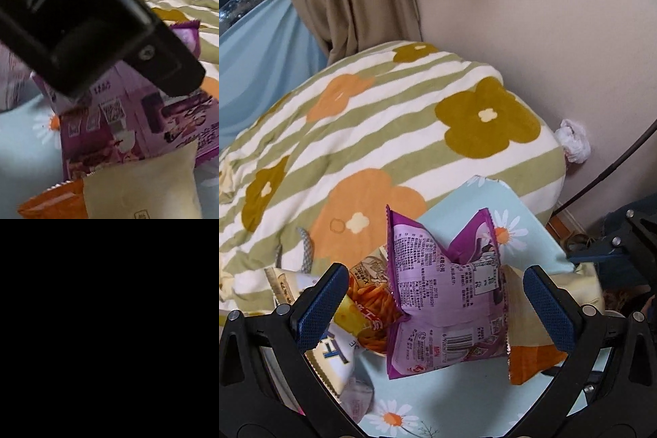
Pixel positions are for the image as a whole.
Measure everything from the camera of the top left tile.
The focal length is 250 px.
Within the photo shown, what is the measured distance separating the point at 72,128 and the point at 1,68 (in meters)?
0.130

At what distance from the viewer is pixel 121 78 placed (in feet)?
0.434

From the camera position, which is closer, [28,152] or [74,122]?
[74,122]

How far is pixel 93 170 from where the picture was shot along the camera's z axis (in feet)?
0.451

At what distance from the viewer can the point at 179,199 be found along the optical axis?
3.77 inches

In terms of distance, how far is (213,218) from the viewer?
144 millimetres

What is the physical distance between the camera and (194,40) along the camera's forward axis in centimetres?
17.0

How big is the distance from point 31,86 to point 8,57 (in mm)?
54

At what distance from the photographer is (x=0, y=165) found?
201mm

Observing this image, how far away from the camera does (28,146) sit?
212 mm

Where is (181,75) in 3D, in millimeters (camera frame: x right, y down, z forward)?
(24, -12, 84)

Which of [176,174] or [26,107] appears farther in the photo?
[26,107]

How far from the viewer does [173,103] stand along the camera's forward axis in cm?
13.1

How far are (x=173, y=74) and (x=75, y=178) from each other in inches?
3.45

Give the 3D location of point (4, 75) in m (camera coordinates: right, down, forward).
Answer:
(-0.103, -0.037, 0.232)

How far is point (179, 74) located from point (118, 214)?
5.9 cm

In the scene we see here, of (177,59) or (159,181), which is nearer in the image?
(177,59)
